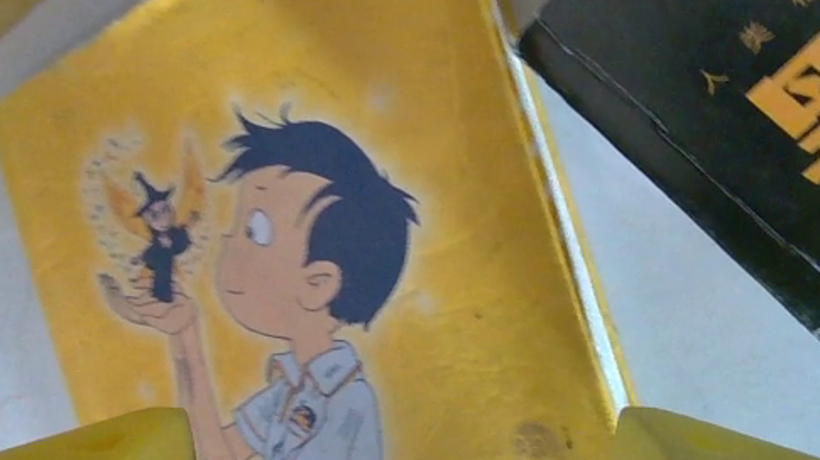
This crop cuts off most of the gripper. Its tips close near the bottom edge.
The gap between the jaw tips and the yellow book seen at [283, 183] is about 60 mm.
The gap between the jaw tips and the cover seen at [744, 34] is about 77 mm.
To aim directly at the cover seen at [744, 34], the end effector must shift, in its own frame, up.
